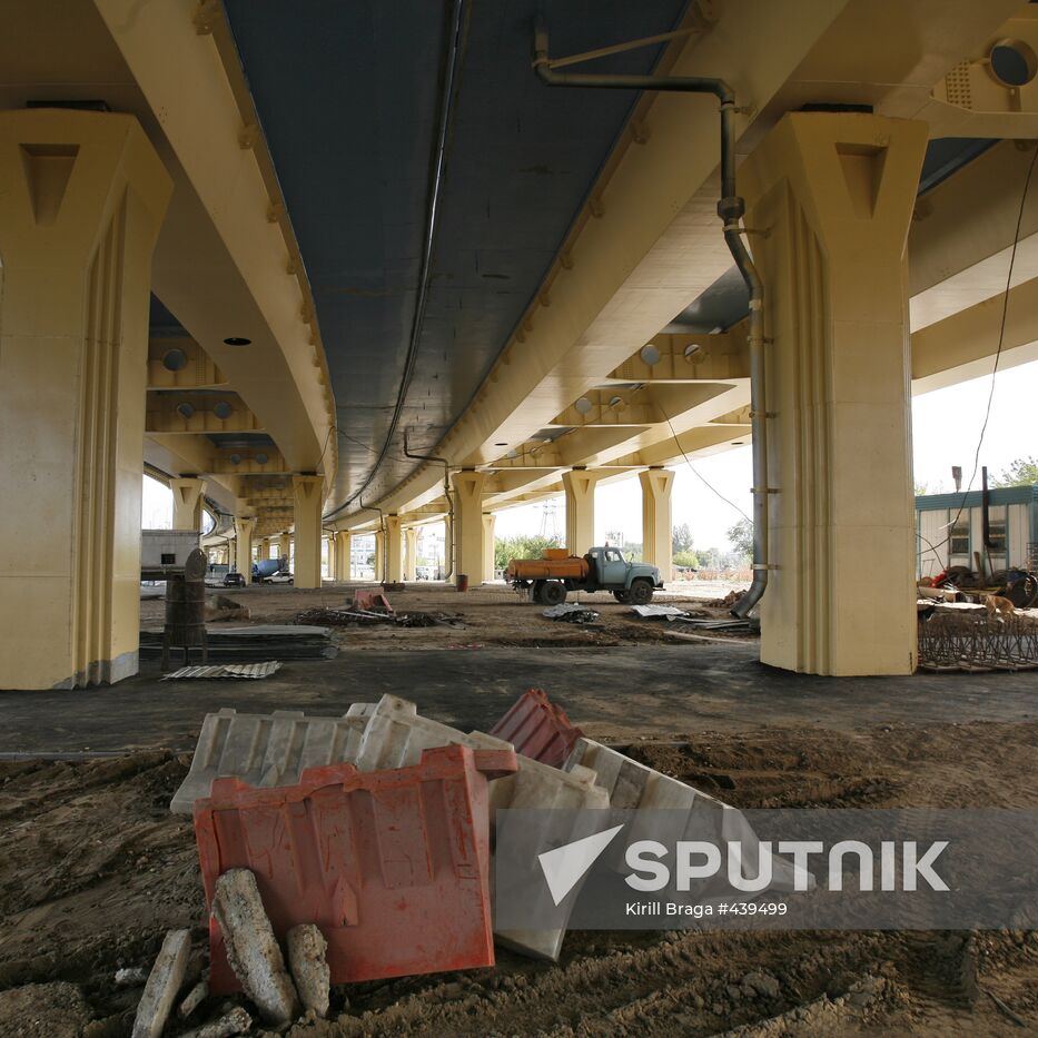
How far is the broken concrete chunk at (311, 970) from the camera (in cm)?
225.8
